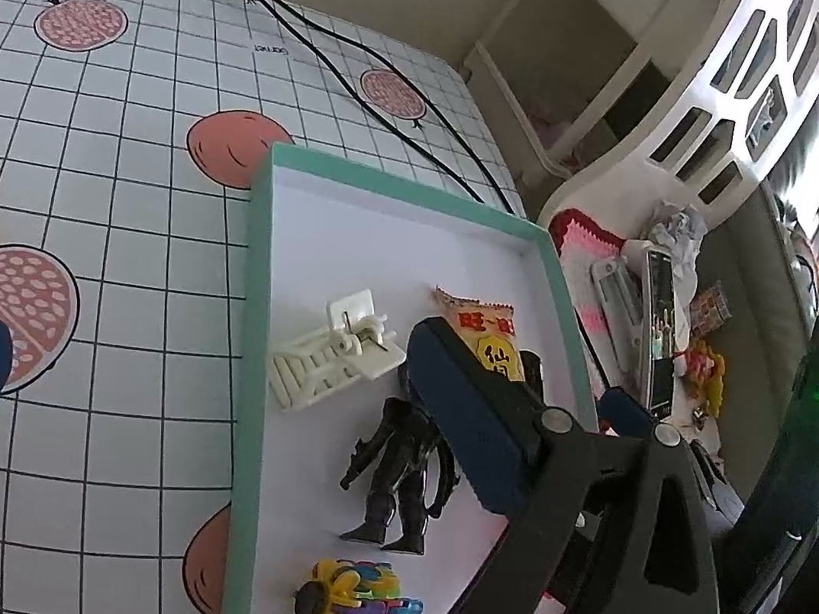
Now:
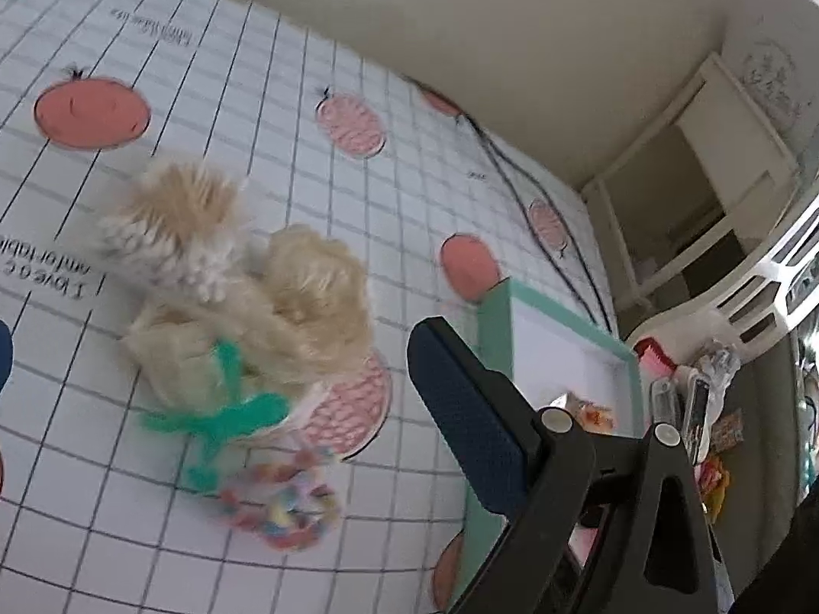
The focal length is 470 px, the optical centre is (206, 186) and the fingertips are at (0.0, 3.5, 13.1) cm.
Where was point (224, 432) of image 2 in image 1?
out of view
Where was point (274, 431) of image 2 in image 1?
out of view
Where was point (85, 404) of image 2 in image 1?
out of view
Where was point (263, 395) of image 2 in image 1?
out of view
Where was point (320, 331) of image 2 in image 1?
out of view
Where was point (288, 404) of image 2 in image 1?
out of view
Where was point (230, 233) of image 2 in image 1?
out of view
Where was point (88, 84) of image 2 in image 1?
out of view
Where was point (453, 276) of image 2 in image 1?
[206, 159]
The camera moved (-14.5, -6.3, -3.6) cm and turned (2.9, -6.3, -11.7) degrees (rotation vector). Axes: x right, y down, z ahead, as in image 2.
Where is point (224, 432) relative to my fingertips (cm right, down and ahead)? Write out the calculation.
Same point in image 1: out of view, so can't triangulate
Depth by eye ≈ 17.2 cm
Right of the camera ≈ 0.7 cm
Down from the camera ≈ 10.0 cm
From the fingertips = (right, down, depth) − fingertips = (0.7, 10.0, 17.2) − (0.0, 3.5, 13.1) = (0.7, 6.5, 4.1) cm
Between the fingers? no
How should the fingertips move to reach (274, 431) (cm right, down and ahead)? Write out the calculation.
Same point in image 1: out of view, so can't triangulate
Depth by eye ≈ 18.7 cm
Right of the camera ≈ 3.0 cm
Down from the camera ≈ 10.9 cm
From the fingertips = (right, down, depth) − fingertips = (3.0, 10.9, 18.7) − (0.0, 3.5, 13.1) = (3.0, 7.4, 5.6) cm
Between the fingers? no
